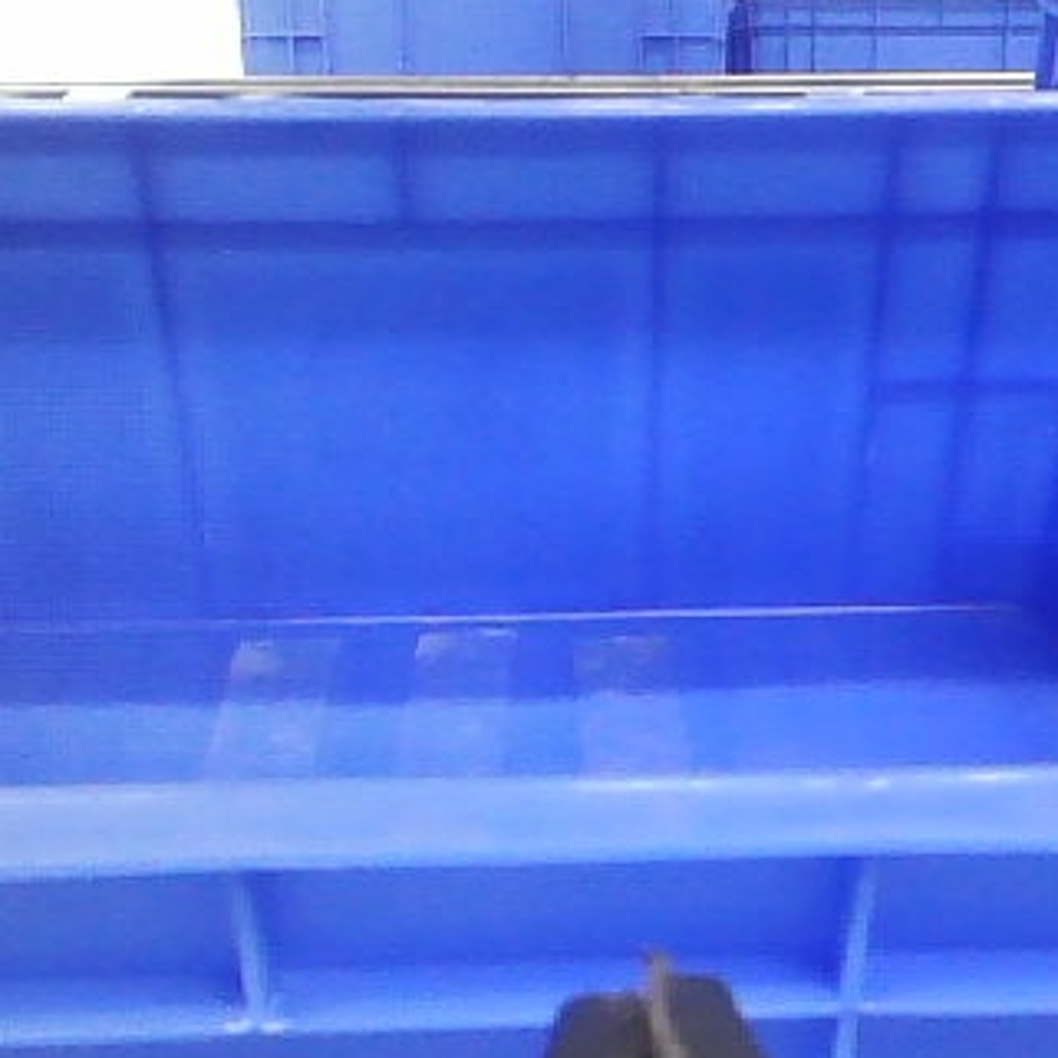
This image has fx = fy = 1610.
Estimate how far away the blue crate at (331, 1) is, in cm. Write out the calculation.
Physical size ≈ 31.7 cm
Opposite edges: (242, 4), (726, 4)
Apparent size = 726 - 242 = 484 px
Depth = focal length × physical size / apparent size = 1610 × 31.7 / 484 = 105.4 cm
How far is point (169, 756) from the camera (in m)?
0.421
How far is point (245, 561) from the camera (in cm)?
46.0
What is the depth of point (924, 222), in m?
0.420
